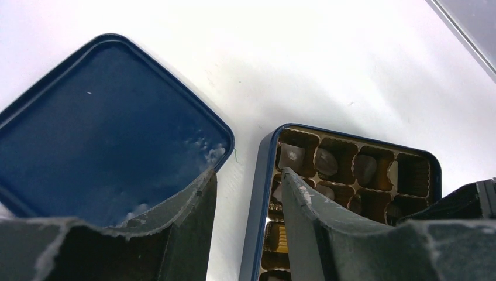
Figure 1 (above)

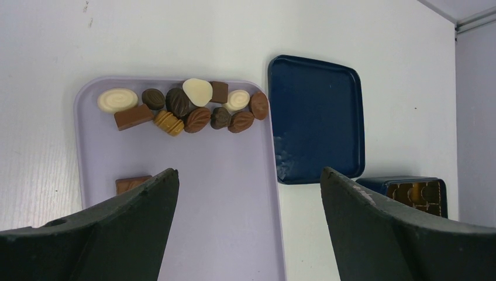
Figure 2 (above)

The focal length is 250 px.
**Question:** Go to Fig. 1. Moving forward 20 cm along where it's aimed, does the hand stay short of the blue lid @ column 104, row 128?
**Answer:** No.

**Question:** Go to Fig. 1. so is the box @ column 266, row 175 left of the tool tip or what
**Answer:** No.

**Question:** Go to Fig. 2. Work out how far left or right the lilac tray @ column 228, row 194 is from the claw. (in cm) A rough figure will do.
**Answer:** My estimate is 3 cm to the left.

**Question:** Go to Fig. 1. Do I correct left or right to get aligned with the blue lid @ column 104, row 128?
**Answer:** The answer is left.

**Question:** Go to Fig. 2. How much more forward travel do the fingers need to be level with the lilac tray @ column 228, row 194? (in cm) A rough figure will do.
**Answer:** It's 7 cm.

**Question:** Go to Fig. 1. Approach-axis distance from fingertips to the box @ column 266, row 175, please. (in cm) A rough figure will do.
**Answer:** Roughly 4 cm.

